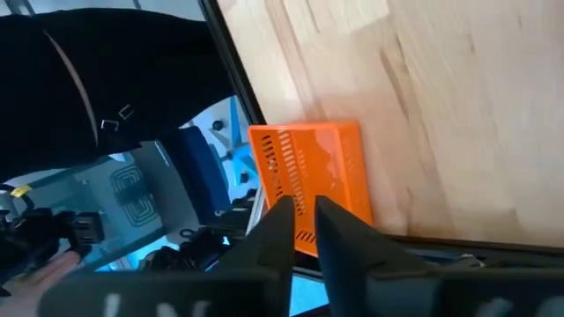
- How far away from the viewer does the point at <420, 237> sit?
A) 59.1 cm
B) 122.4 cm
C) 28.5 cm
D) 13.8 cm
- C)
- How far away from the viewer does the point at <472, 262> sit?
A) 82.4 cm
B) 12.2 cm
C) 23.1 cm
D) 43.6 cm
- C)
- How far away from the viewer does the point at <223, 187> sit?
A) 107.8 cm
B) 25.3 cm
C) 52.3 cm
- A)
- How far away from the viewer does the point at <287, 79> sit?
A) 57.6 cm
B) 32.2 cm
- B)
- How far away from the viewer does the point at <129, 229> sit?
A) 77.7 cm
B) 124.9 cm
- B)
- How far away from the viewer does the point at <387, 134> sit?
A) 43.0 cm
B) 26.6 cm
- B)
